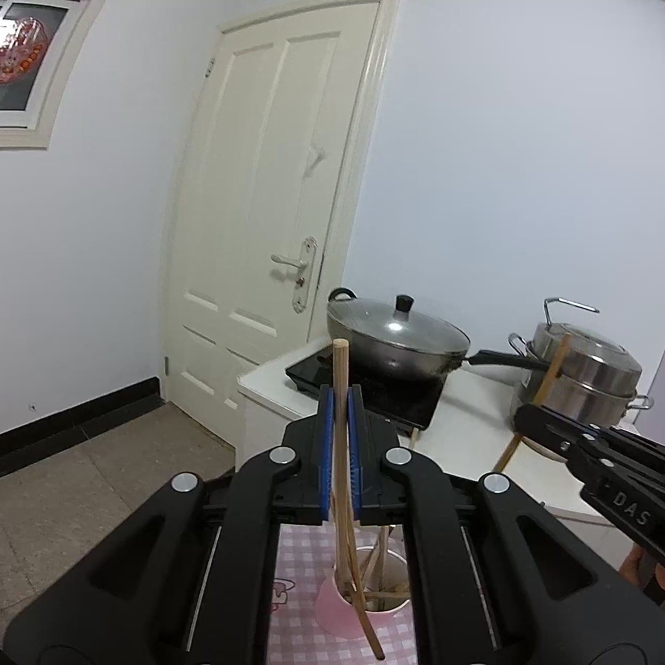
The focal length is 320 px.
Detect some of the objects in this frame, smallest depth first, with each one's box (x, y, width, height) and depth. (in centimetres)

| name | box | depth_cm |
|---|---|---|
| stainless steel steamer pot | [508, 298, 145, 129] | 41.9 |
| black induction cooktop | [286, 347, 159, 86] | 54.5 |
| white door | [167, 3, 212, 443] | 102.6 |

